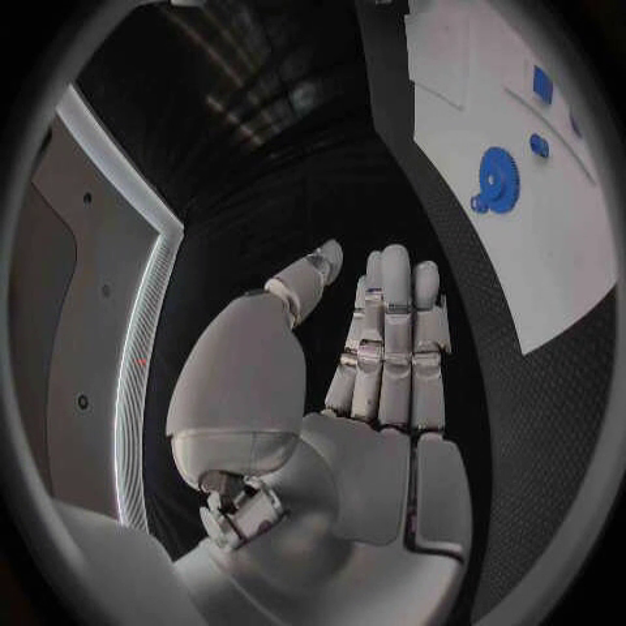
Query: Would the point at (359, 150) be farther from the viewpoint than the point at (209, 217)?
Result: Nope.
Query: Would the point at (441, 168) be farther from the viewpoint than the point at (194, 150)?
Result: Nope.
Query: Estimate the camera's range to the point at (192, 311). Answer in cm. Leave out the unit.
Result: 93.6
